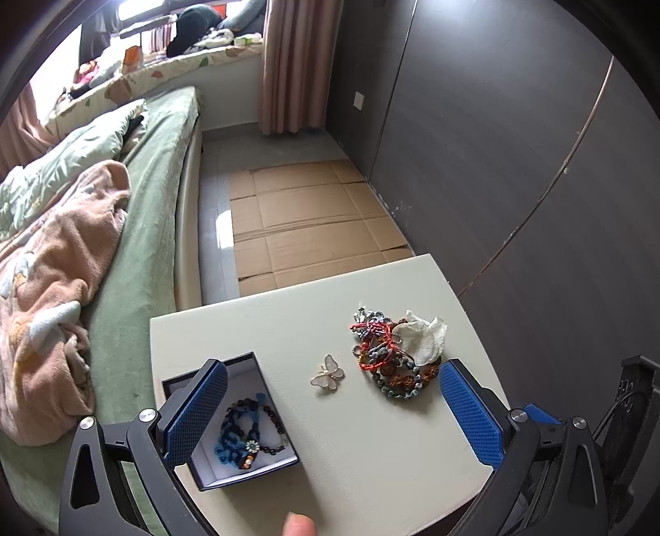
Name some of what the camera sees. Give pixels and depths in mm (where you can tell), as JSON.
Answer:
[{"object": "blue braided bracelet", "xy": [237, 431]}, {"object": "table", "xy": [371, 454], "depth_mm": 234}, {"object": "butterfly brooch", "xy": [328, 374], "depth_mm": 277}, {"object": "white pouch", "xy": [423, 338], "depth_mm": 291}]

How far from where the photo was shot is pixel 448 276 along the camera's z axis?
825 millimetres

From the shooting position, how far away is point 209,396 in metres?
0.087

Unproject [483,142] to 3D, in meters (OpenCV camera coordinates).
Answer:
(0.417, -0.398, 0.525)

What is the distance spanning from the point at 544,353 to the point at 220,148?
5.897 ft

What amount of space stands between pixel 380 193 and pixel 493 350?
0.829 metres

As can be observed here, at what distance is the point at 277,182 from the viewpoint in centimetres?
113.3

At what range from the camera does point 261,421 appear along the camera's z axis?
0.774ft

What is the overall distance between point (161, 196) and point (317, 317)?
1.446 feet

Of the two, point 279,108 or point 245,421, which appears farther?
point 279,108

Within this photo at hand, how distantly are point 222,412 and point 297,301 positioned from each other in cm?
16.8

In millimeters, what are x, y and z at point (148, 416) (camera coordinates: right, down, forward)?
(-62, 44, 60)

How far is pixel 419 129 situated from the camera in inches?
29.28

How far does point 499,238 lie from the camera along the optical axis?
581mm

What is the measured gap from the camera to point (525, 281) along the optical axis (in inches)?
20.57

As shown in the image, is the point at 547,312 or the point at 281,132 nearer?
the point at 547,312

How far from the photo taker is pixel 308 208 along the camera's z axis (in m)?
1.056
